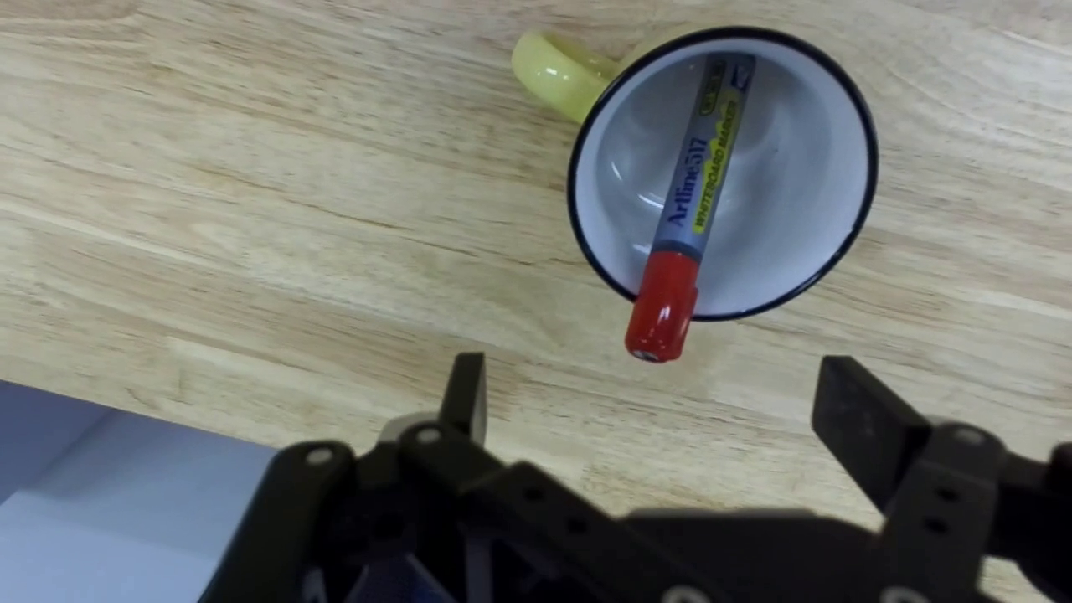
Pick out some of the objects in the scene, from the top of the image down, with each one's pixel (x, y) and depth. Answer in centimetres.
- yellow enamel mug: [799, 188]; 23.2 cm
- red whiteboard marker: [667, 294]; 20.2 cm

